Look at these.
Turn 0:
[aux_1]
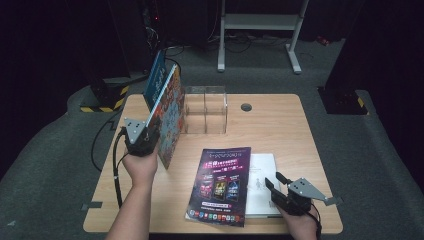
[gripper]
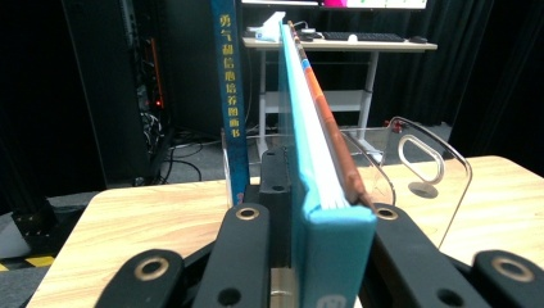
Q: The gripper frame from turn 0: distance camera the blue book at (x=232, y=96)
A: 0.111m from the camera.
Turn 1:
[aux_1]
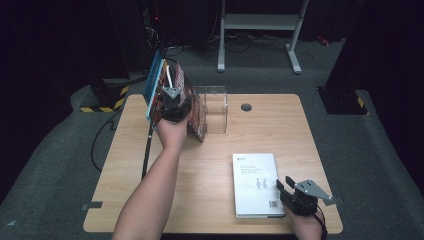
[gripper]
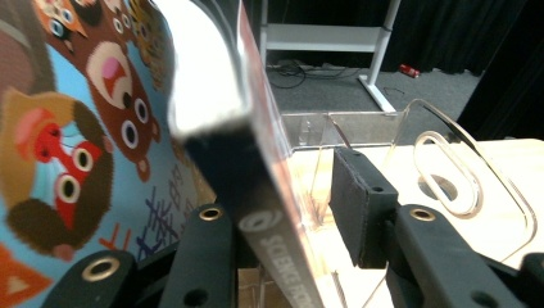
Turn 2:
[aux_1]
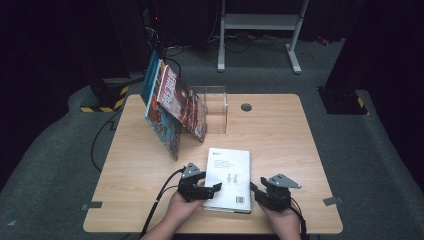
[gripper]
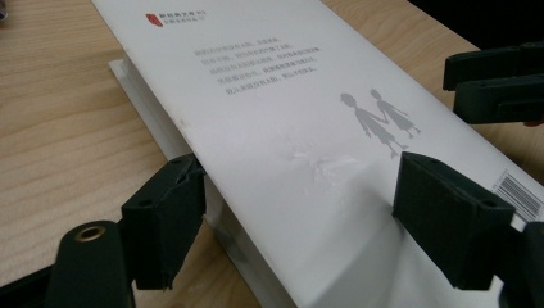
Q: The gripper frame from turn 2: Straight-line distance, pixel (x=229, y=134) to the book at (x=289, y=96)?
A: 0.034m or so.
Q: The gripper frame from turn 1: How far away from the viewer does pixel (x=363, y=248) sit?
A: Maybe 0.081m.
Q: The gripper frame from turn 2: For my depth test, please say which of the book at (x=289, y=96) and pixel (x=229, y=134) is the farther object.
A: The book at (x=289, y=96) is further away.
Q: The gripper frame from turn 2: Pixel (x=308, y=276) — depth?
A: About 0.075m.
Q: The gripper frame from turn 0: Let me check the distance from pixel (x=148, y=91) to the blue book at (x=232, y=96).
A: I get 1.851m.
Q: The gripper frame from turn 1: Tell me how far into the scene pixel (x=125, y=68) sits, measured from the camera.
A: Roughly 0.114m from the viewpoint.
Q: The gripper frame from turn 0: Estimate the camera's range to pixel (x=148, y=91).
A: Its depth is about 1.751m.
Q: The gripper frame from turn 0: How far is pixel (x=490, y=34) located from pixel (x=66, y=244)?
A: Estimated: 1.586m.
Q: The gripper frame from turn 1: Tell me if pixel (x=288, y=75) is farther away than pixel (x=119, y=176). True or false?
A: true
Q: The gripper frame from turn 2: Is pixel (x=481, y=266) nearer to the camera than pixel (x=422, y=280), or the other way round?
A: Pixel (x=481, y=266) is the nearer one.
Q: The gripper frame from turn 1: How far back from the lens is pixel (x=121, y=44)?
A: Roughly 0.114m.
